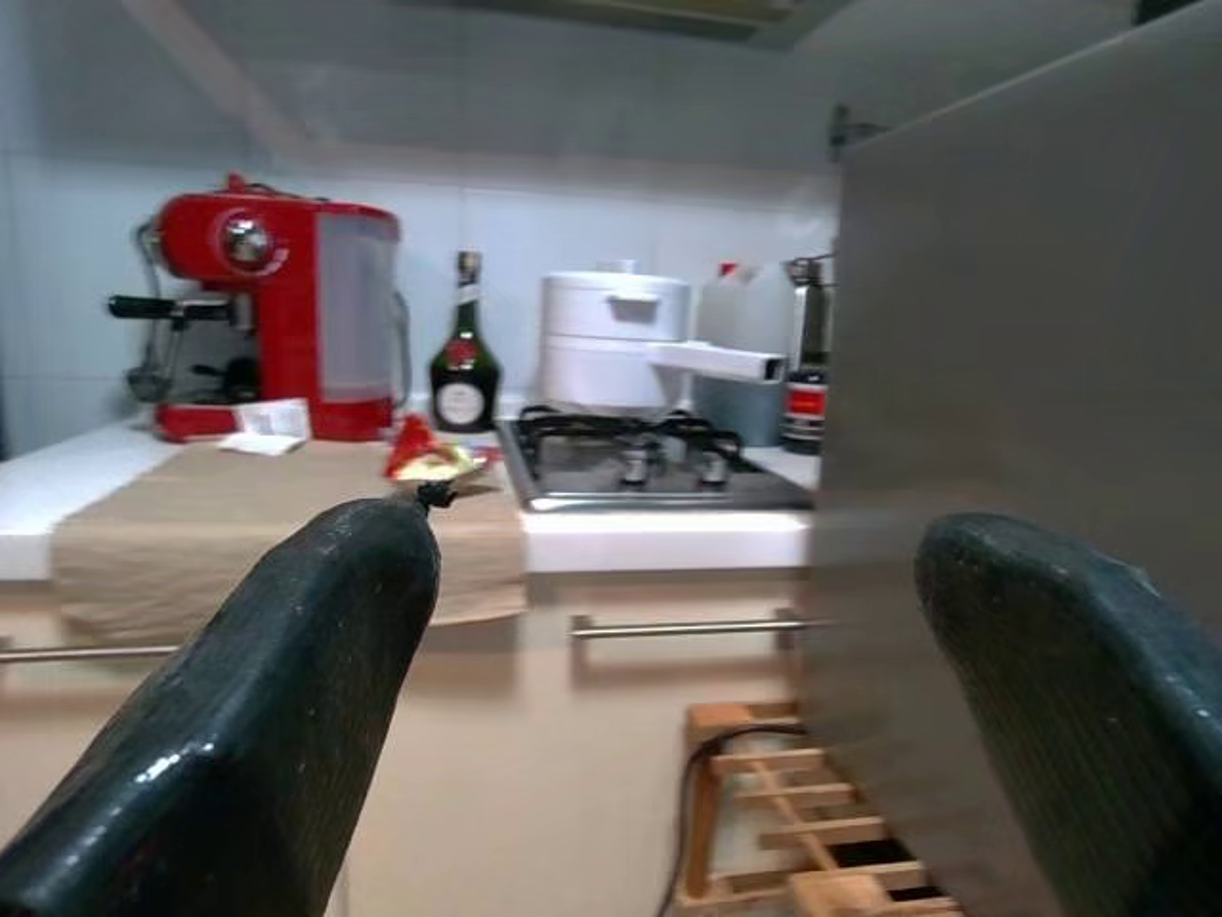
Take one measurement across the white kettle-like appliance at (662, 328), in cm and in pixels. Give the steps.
Actual span ~ 16.0 cm
Edge pixels: (661, 412), (664, 278)
Apparent span = sqrt((664 - 661)**2 + (412 - 278)**2) = 134 px
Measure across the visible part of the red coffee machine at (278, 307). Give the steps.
Actual span ~ 33.2 cm
Edge pixels: (109, 307), (396, 307)
Apparent span = 396 - 109 = 287 px
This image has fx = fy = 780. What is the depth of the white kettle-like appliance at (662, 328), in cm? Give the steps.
Depth = focal length * actual span / apparent span = 780 * 16.0 / 134 = 93.1 cm
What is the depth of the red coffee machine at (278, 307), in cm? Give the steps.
Depth = focal length * actual span / apparent span = 780 * 33.2 / 287 = 90.2 cm
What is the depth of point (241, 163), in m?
1.027
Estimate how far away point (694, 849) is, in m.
0.694
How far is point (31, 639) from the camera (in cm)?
56.9
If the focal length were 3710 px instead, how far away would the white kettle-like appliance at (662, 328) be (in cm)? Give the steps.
Depth = focal length * actual span / apparent span = 3710 * 16.0 / 134 = 443.0 cm
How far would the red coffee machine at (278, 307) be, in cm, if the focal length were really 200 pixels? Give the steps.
Depth = focal length * actual span / apparent span = 200 * 33.2 / 287 = 23.1 cm
